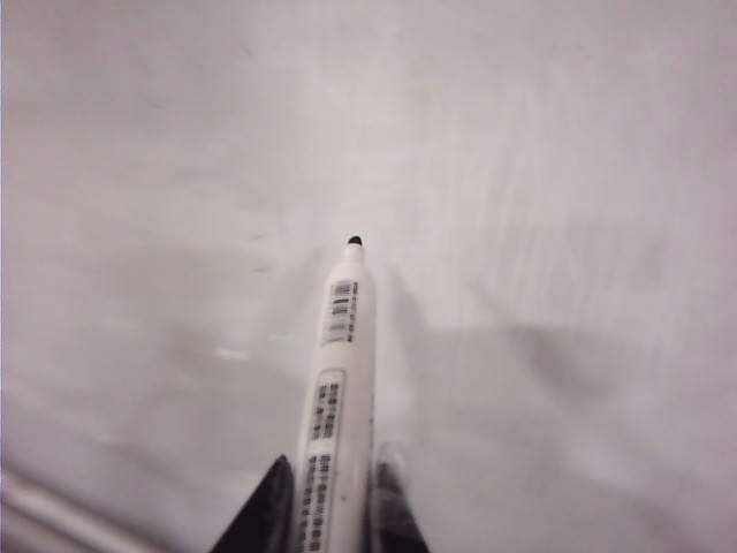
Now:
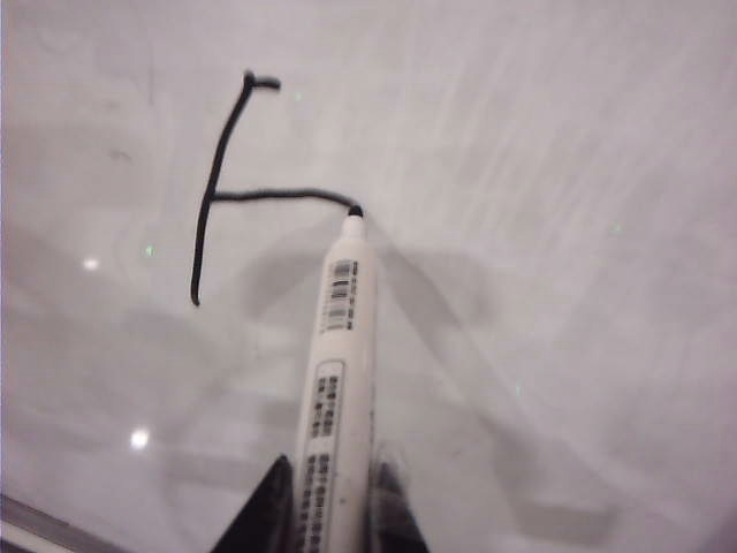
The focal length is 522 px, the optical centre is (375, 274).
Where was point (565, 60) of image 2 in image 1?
[565, 154]
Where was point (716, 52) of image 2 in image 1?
[682, 129]
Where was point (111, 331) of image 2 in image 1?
[264, 391]
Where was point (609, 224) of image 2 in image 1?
[630, 269]
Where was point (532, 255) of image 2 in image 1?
[573, 300]
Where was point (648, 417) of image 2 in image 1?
[710, 434]
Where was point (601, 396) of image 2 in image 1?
[662, 417]
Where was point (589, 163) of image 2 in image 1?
[601, 224]
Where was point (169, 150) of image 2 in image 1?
[296, 254]
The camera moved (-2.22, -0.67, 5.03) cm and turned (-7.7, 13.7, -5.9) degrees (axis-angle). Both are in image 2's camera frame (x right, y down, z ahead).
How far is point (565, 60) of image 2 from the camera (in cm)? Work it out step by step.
Match in image 1: (565, 154)
Lens distortion: small
Corrected for the turn = (565, 154) rotated by (7.7, -13.7, 5.9) degrees = (451, 100)
Disparity in x = 451 − 565 = -114 px
Pixels from centre = 451 − 375 = 76 px
Depth = (focal length × move right − pixels from centre × move ahead) / disparity = (522 × (-2.22) − 76 × 5.03) / (-114) = (-1158.84 − 382.28) / (-114) = -1541.12 / (-114) = 13.5 cm
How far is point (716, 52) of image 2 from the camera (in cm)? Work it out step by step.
Match in image 1: (682, 129)
Lens distortion: small
Corrected for the turn = (682, 129) rotated by (7.7, -13.7, 5.9) degrees = (556, 95)
Disparity in x = 556 − 716 = -160 px
Pixels from centre = 556 − 375 = 181 px
Depth = (focal length × move right − pixels from centre × move ahead) / disparity = (522 × (-2.22) − 181 × 5.03) / (-160) = (-1158.84 − 910.43) / (-160) = -2069.27 / (-160) = 12.9 cm
